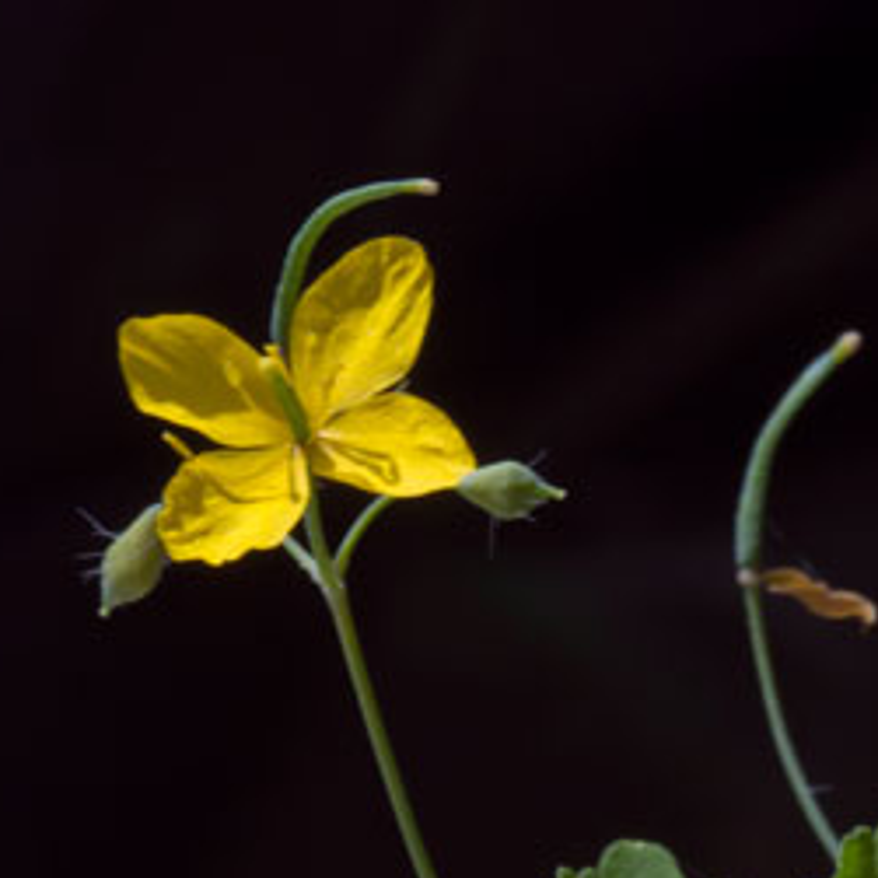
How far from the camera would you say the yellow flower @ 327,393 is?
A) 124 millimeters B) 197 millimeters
B

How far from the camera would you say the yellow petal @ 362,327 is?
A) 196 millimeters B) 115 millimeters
A

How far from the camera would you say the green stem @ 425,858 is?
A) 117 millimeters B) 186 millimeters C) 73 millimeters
B

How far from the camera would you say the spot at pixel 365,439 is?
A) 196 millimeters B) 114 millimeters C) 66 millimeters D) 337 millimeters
A

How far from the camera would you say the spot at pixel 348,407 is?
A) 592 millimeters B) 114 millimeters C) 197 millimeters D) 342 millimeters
C

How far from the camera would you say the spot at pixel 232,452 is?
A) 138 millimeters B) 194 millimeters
B

